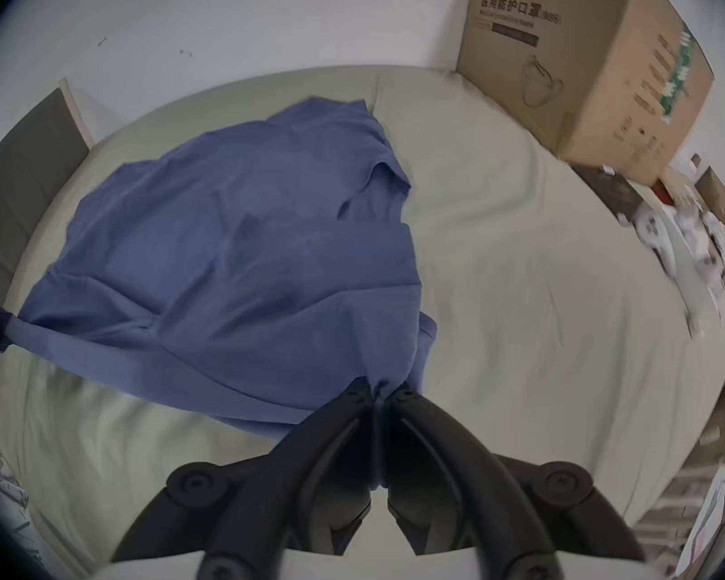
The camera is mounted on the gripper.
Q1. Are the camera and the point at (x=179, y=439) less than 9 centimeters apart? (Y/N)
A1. N

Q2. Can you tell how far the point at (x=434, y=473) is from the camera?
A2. 5.9 centimeters

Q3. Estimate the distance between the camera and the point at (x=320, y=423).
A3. 7.6 centimeters

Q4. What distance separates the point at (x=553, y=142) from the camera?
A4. 35.7 centimeters

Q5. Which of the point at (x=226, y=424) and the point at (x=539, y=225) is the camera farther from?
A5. the point at (x=539, y=225)

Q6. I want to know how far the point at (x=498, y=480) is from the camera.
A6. 4.4 centimeters

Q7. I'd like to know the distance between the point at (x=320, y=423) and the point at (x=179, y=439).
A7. 17.3 centimeters

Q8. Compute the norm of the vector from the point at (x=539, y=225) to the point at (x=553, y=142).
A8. 29.0 centimeters

